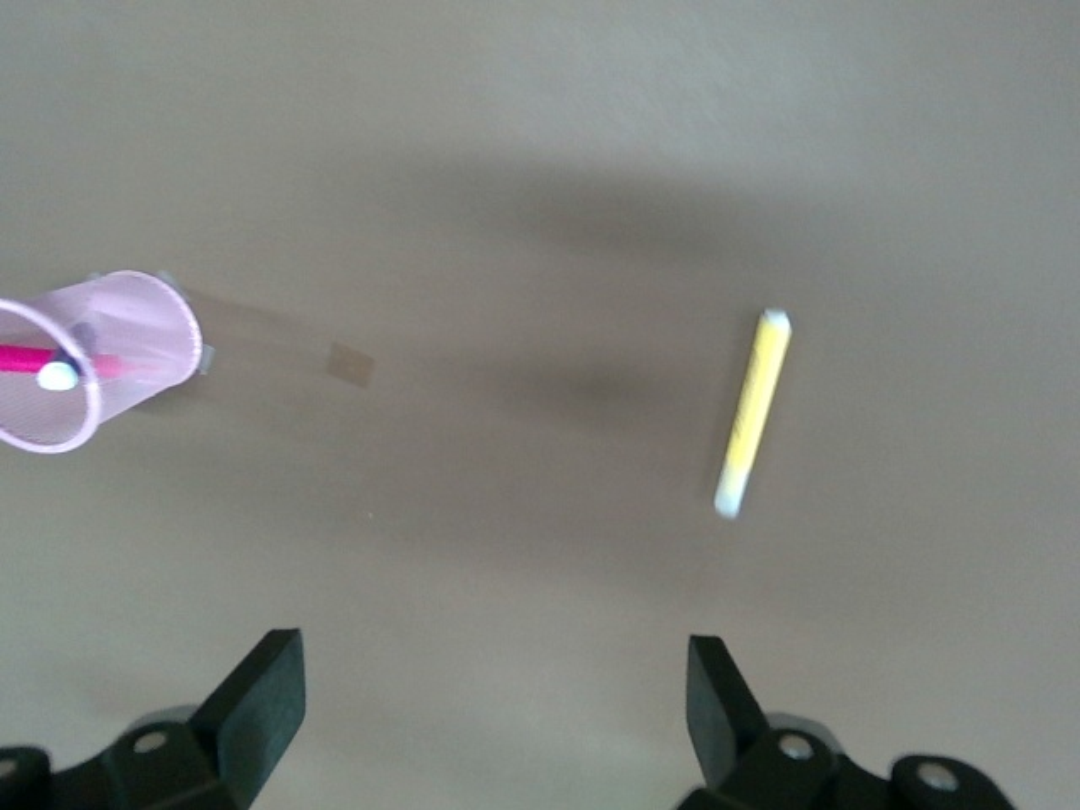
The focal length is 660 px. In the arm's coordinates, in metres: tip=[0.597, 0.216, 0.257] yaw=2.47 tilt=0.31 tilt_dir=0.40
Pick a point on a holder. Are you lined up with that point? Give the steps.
Holder: at (102, 355)
Spot straight below the gripper: (585, 347)
Offset right in the image ≈ -0.258 m
Offset up in the image ≈ 0.012 m
Image right, in the arm's axes = (cos(yaw), sin(yaw)) = (cos(2.47), sin(2.47)) = (-0.783, 0.622)
Image up, in the arm's axes = (-sin(yaw), cos(yaw)) = (-0.622, -0.783)
Move = offset right × image right + offset up × image up = -0.258 × (-0.783, 0.622) + 0.012 × (-0.622, -0.783) = (0.195, -0.170) m
Goal = tip + move = (0.597, 0.216) + (0.195, -0.170) = (0.792, 0.046) m
Distance to move = √(0.195² + (-0.170)²) = 0.259 m
Lined up (within 0.02 m)? 0.259 ≥ 0.02, so no
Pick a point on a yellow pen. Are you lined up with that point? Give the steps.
Yellow pen: at (750, 412)
Spot straight below the gripper: (585, 347)
Offset right in the image ≈ 0.101 m
Offset up in the image ≈ -0.036 m
Image right, in the arm's axes = (cos(yaw), sin(yaw)) = (cos(2.47), sin(2.47)) = (-0.783, 0.622)
Image up, in the arm's axes = (-sin(yaw), cos(yaw)) = (-0.622, -0.783)
Move = offset right × image right + offset up × image up = 0.101 × (-0.783, 0.622) + (-0.036) × (-0.622, -0.783) = (-0.057, 0.091) m
Goal = tip + move = (0.597, 0.216) + (-0.057, 0.091) = (0.540, 0.307) m
Distance to move = √((-0.057)² + 0.091²) = 0.107 m
Lined up (within 0.02 m)? 0.107 ≥ 0.02, so no
